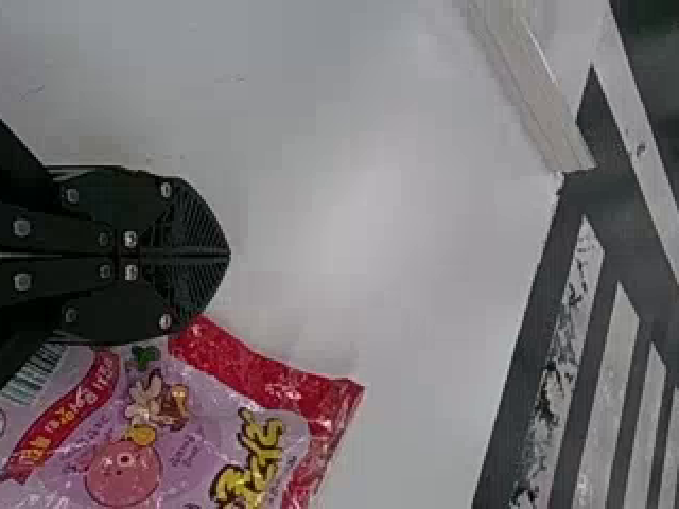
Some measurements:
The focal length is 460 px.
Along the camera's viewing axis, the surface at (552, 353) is 2242 mm out.
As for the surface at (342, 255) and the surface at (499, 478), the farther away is the surface at (499, 478).
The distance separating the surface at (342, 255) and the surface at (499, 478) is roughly 1976 mm.
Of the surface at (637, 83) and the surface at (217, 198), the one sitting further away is the surface at (637, 83).
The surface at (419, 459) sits 362 mm from the camera.
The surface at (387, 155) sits 341 mm from the camera.
